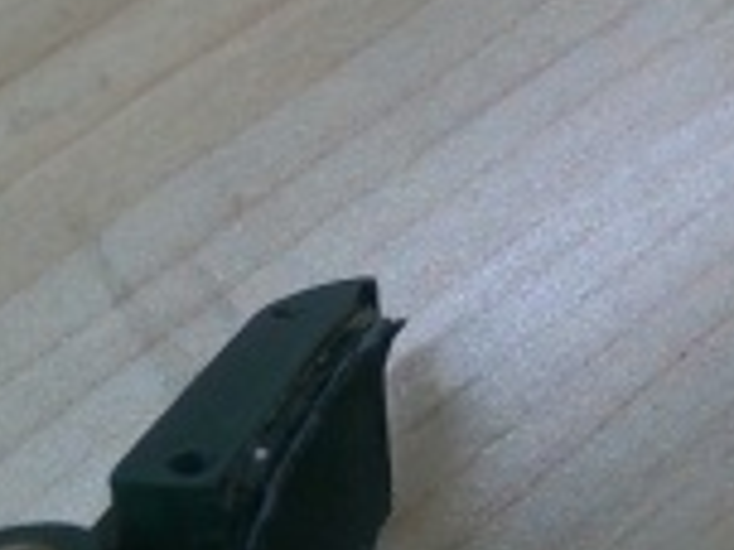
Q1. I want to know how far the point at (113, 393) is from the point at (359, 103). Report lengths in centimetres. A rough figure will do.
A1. 4 centimetres

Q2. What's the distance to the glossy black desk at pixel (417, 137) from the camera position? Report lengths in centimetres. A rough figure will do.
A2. Not in the image

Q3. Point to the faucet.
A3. Not visible

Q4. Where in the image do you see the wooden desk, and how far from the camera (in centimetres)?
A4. (301, 21), 13 centimetres

